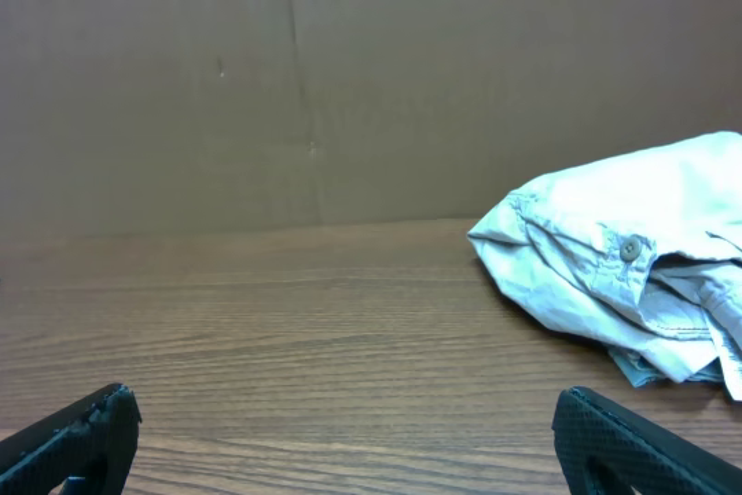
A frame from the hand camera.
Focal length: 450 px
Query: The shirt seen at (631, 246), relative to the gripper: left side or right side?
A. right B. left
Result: A.
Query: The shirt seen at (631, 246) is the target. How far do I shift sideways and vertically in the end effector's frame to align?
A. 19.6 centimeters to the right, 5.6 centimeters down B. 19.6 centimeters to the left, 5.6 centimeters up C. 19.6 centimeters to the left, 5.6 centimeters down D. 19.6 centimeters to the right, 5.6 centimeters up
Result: A.
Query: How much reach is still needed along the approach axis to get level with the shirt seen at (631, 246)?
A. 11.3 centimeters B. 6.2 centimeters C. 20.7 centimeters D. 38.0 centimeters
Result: C.
